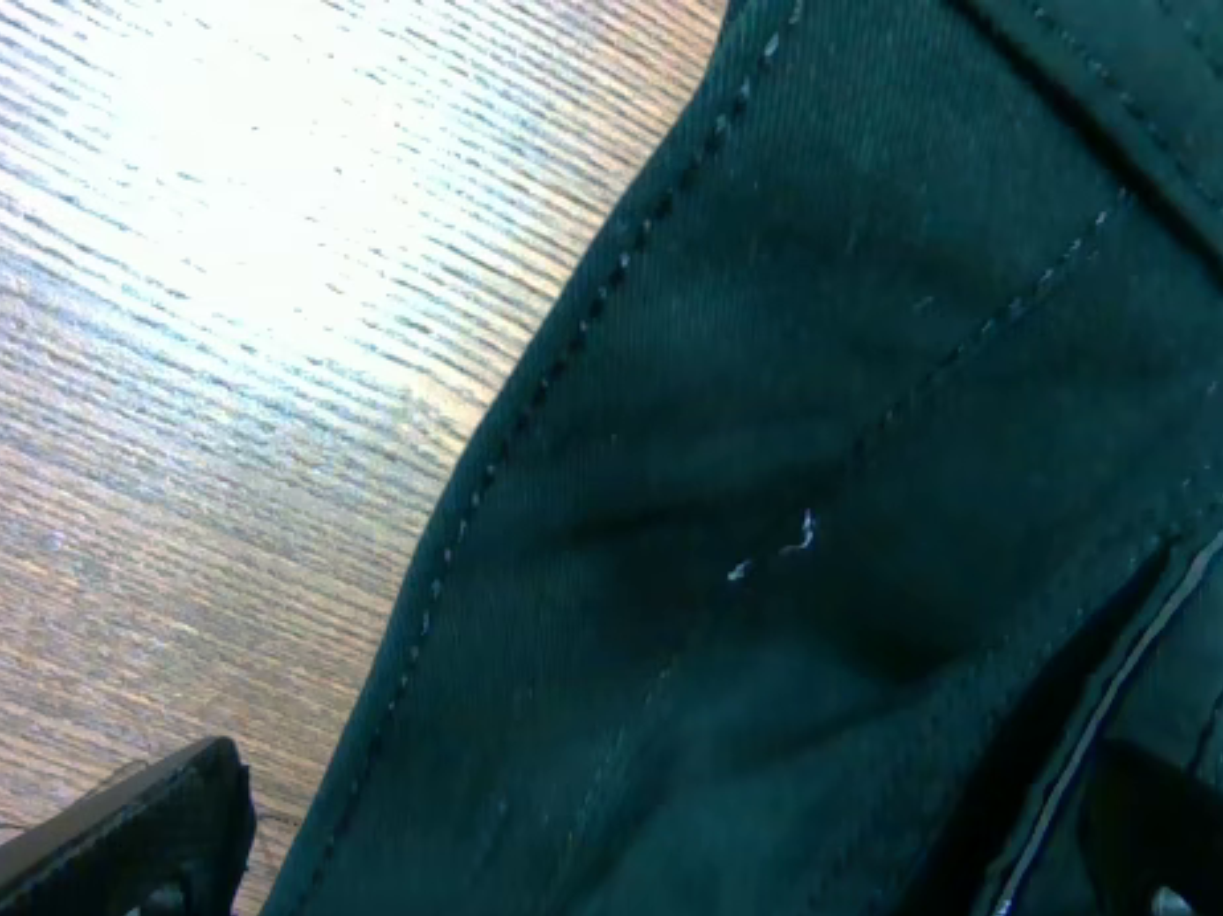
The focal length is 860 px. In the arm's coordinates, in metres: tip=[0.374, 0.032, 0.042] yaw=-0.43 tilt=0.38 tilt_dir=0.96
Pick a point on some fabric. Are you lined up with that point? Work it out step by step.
Fabric: at (1033, 313)
Where the gripper would land: (647, 648)
Error right in the picture: about 0.066 m
Error up in the picture: about 0.059 m
Picture right, in the arm's axes = (cos(yaw), sin(yaw)) = (cos(-0.43), sin(-0.43)) = (0.909, -0.417)
Picture up, in the arm's axes = (-sin(yaw), cos(yaw)) = (0.417, 0.909)
Move = error right * picture right + error up * picture up = 0.066 * (0.909, -0.417) + 0.059 * (0.417, 0.909) = (0.085, 0.026) m
Goal = tip + move = (0.374, 0.032) + (0.085, 0.026) = (0.459, 0.058) m
Length of the move = sqrt(0.085^2 + 0.026^2) = 0.089 m
Lined up (within 0.02 m)? 0.089 >= 0.02, so no
